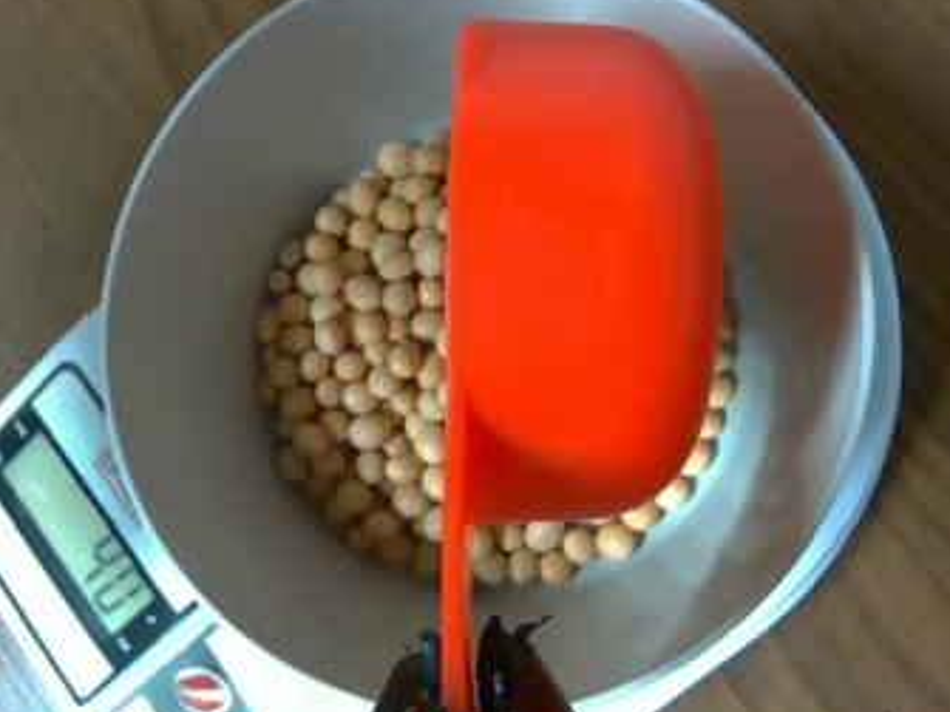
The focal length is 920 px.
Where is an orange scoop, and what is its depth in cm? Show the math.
Location: (579, 259)
Endpoints: (446, 372), (710, 377)
Apparent size = sqrt((710 - 446)**2 + (377 - 372)**2) = 264 px
Physical size ~ 2.9 cm
Distance = focal length * physical size / apparent size = 920 * 2.9 / 264 = 10.1 cm
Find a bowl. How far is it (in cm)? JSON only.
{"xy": [182, 202], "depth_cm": 15.5}
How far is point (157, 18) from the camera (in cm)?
24.2
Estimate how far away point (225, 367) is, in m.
0.170
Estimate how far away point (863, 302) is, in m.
0.124
